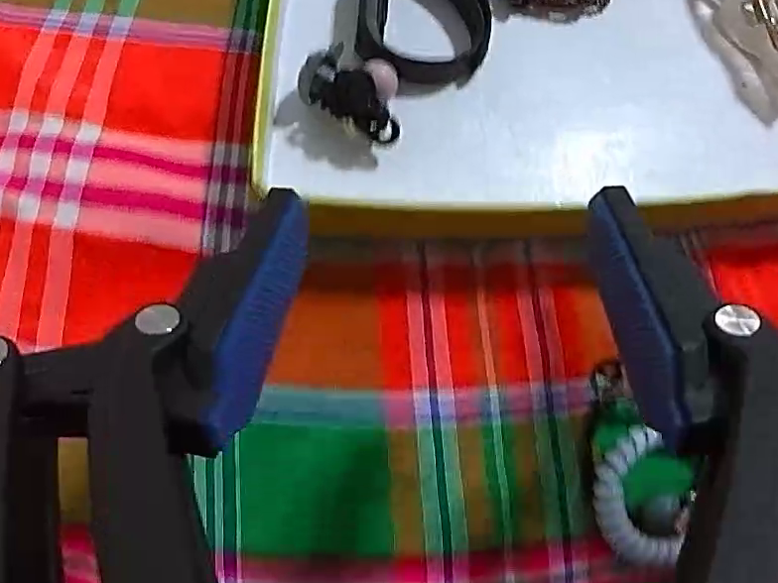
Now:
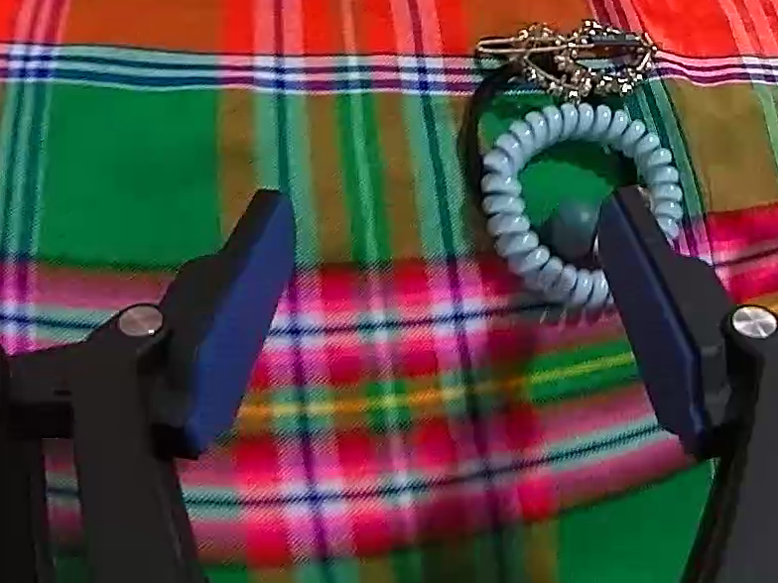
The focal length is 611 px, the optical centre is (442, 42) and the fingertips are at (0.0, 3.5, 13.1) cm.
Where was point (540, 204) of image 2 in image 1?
[636, 494]
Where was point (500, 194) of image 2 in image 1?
[607, 499]
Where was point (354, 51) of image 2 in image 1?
[494, 382]
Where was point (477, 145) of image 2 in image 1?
[591, 455]
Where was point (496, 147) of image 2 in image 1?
[605, 461]
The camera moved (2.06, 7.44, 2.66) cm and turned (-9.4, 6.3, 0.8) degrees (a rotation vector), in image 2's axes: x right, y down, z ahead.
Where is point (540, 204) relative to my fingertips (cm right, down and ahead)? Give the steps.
Match in image 1: (636, 494)
Lens distortion: too large to triangulate
Estimated depth ≈ 14.6 cm
Right of the camera = (x − centre x) × depth / focal length = (540 − 442) × 14.6 / 611 = 2.3 cm
Down from the camera = (y − centre y) × depth / focal length = (204 − 42) × 14.6 / 611 = 3.9 cm
Offset = (right, down, depth) − fingertips = (2.3, 3.9, 14.6) − (0.0, 3.5, 13.1) = (2.3, 0.4, 1.5) cm
Would closing now pinch that exact spot? maybe
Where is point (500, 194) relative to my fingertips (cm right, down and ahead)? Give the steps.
Match in image 1: (607, 499)
Lens distortion: too large to triangulate
Estimated depth ≈ 13.5 cm
Right of the camera = (x − centre x) × depth / focal length = (500 − 442) × 13.5 / 611 = 1.3 cm
Down from the camera = (y − centre y) × depth / focal length = (194 − 42) × 13.5 / 611 = 3.4 cm
Offset = (right, down, depth) − fingertips = (1.3, 3.4, 13.5) − (0.0, 3.5, 13.1) = (1.3, -0.1, 0.4) cm
Would closing now pinch that exact spot? yes
